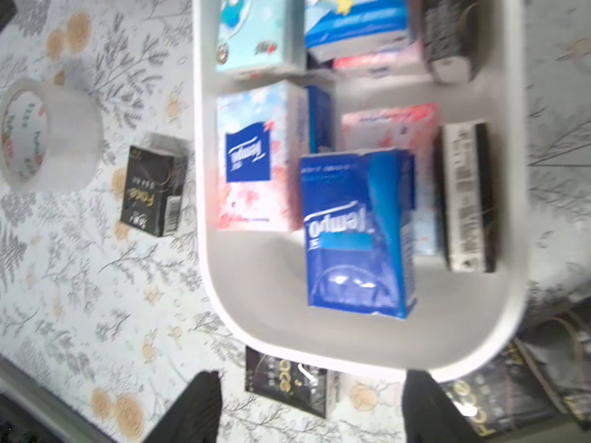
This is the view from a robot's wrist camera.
How far must the fingertips go to be at the white storage box located at (459, 326)?
=> 9.1 cm.
How far must the fingertips go to be at the tape roll located at (48, 123)?
=> 32.4 cm.
